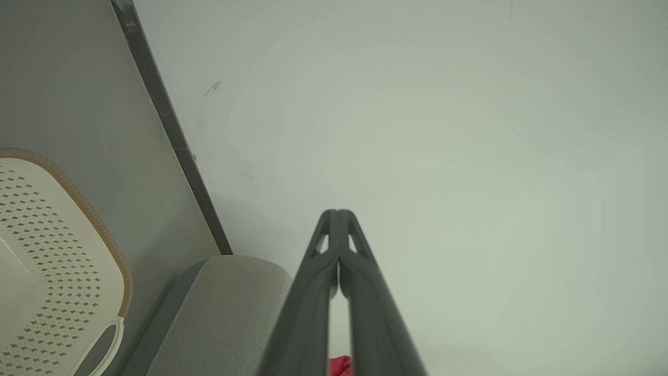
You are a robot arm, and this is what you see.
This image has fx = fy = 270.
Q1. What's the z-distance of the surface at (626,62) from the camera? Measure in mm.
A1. 643 millimetres

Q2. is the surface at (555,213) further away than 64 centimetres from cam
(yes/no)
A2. Yes

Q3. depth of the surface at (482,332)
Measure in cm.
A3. 128.4 centimetres

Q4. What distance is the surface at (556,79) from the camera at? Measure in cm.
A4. 68.1 centimetres

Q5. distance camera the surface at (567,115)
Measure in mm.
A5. 724 millimetres

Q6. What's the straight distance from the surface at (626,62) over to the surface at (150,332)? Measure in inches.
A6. 53.4 inches

